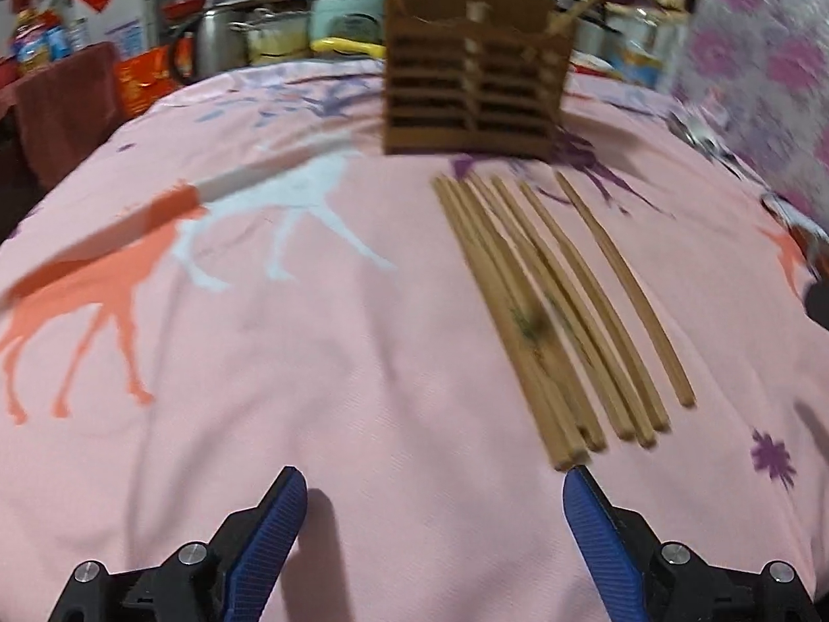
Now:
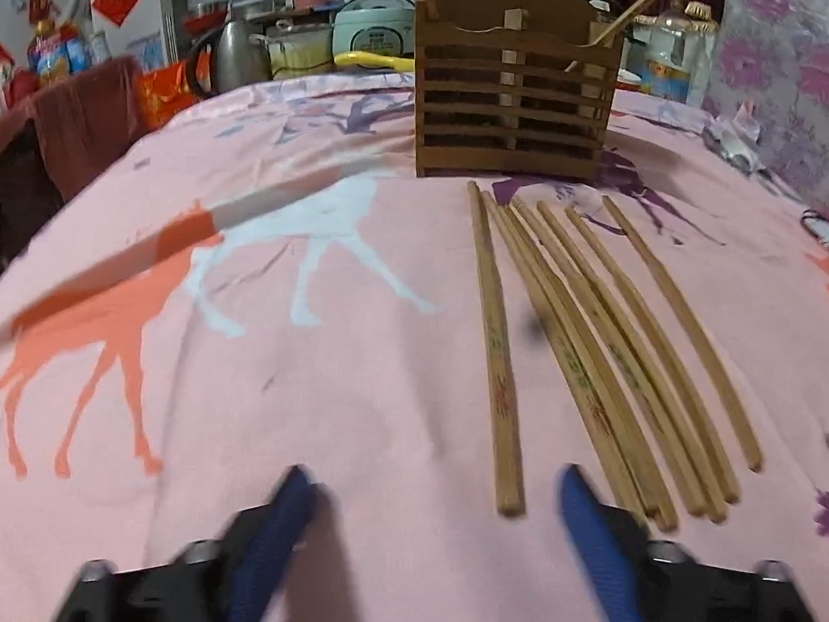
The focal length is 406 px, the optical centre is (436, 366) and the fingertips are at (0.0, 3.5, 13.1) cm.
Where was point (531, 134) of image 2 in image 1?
[491, 116]
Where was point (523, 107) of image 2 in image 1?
[483, 92]
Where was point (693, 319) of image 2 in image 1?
[631, 277]
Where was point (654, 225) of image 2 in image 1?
[602, 197]
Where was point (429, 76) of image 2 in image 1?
[396, 63]
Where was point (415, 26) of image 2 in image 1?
[384, 19]
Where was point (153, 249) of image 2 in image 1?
[142, 221]
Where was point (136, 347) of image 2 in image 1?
[128, 305]
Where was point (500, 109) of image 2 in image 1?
[462, 93]
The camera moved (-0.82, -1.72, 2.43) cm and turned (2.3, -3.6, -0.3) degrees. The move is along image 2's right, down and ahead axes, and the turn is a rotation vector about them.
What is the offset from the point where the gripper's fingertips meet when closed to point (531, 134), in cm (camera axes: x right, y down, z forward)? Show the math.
In image 1: (491, 116)
Lens distortion: too large to triangulate
Depth by eye ≈ 25.4 cm
Right of the camera ≈ 6.9 cm
Down from the camera ≈ -16.8 cm
From the fingertips = (right, down, depth) − fingertips = (6.9, -16.8, 25.4) − (0.0, 3.5, 13.1) = (6.9, -20.3, 12.3) cm
If I closed now, would that point be between the fingertips? no
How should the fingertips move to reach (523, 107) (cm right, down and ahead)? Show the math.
In image 1: (483, 92)
Lens distortion: too large to triangulate
Depth by eye ≈ 24.0 cm
Right of the camera ≈ 6.1 cm
Down from the camera ≈ -18.3 cm
From the fingertips = (right, down, depth) − fingertips = (6.1, -18.3, 24.0) − (0.0, 3.5, 13.1) = (6.1, -21.8, 10.9) cm
If I closed now, would that point be between the fingertips? no
